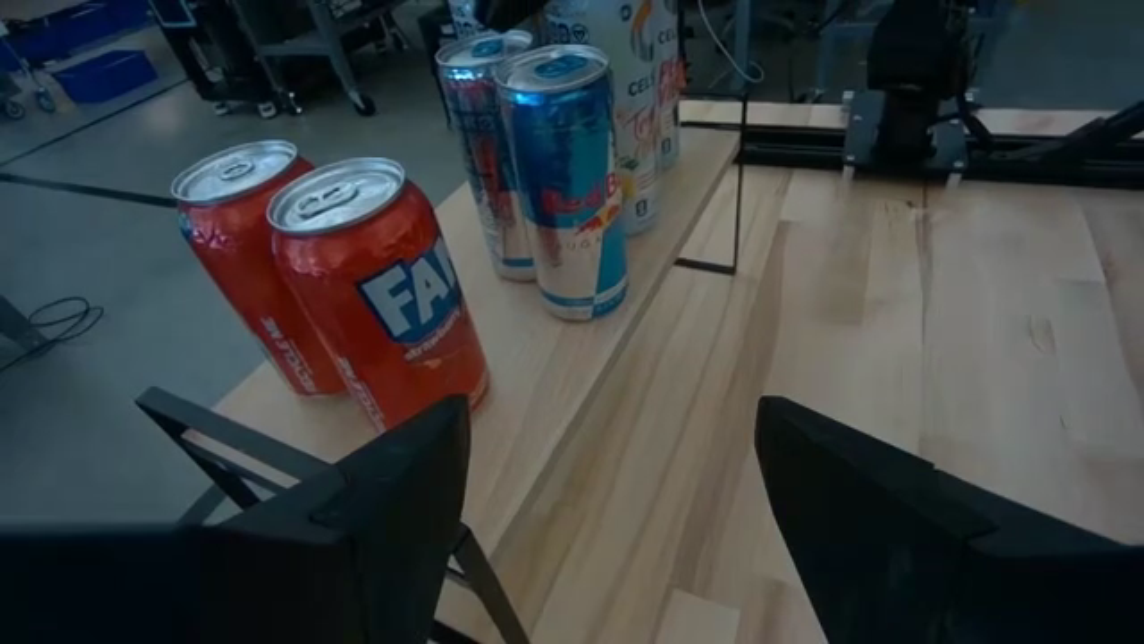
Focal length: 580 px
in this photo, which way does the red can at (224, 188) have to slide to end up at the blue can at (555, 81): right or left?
right
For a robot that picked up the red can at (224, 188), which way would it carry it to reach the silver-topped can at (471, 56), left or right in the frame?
right
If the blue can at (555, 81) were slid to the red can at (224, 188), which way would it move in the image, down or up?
down
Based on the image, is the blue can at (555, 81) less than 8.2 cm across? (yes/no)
yes
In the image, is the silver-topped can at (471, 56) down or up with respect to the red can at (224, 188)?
up
